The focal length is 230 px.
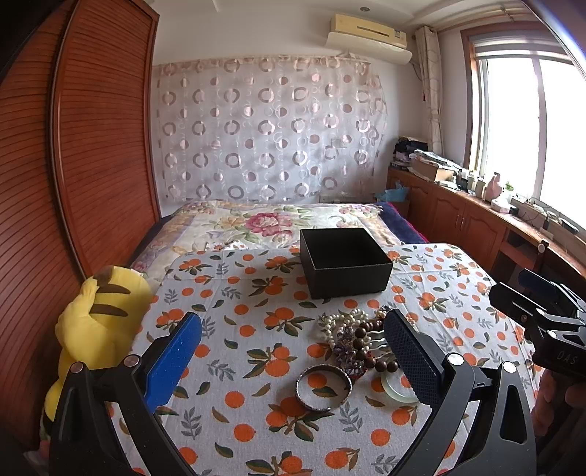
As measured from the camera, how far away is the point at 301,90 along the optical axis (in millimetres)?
1712

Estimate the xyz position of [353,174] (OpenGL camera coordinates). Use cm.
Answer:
(61.0, 75.5, -213.6)

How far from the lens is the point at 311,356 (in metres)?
0.248

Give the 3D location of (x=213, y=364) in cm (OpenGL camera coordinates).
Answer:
(-9.4, -13.6, -23.1)

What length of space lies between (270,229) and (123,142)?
0.900m

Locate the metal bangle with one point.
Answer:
(323,388)

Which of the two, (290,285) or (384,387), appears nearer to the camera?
(384,387)

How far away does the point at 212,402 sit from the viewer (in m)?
0.187

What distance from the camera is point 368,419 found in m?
0.172

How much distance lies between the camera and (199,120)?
1.725 metres

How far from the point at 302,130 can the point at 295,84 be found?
46.5cm

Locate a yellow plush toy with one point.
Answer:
(99, 330)

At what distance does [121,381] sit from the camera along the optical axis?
0.048 m

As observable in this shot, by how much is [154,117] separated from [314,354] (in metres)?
2.385

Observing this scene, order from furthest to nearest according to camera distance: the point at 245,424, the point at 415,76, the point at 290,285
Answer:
the point at 415,76
the point at 290,285
the point at 245,424

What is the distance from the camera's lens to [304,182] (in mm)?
2161

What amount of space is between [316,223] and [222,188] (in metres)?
1.243

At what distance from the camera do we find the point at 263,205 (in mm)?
1481

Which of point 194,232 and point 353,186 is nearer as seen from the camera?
point 194,232
